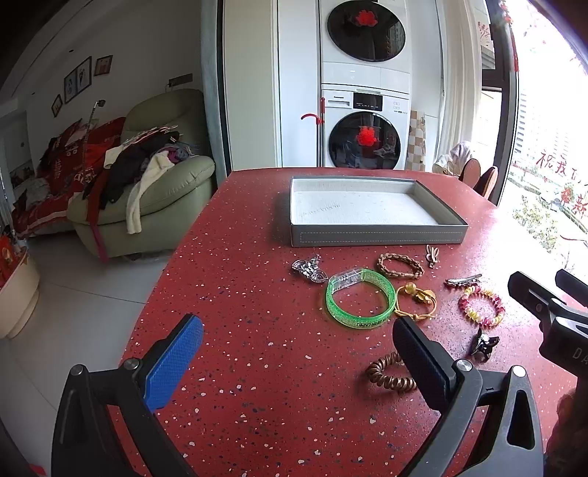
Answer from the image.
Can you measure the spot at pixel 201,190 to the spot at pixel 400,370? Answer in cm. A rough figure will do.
111 cm

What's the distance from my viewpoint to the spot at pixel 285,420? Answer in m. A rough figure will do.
0.14 m

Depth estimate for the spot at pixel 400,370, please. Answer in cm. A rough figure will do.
16 cm

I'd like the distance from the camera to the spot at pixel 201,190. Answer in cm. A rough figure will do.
103 cm

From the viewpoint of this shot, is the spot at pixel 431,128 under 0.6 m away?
No

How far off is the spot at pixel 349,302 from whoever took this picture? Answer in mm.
232 mm

